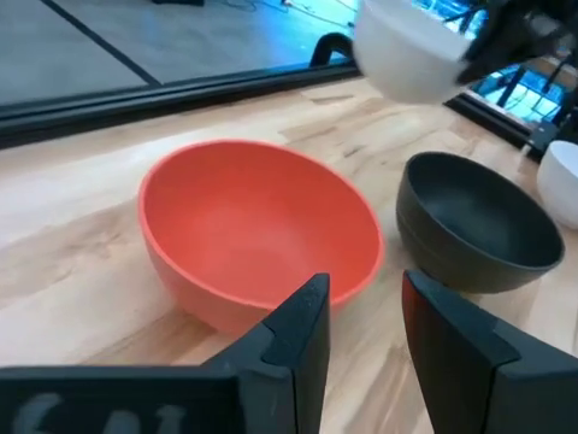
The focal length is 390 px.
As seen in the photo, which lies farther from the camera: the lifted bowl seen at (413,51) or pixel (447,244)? The lifted bowl seen at (413,51).
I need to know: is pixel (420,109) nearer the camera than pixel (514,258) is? No.
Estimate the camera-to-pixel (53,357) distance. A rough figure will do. 219 mm.
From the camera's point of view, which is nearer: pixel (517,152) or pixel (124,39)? Pixel (517,152).
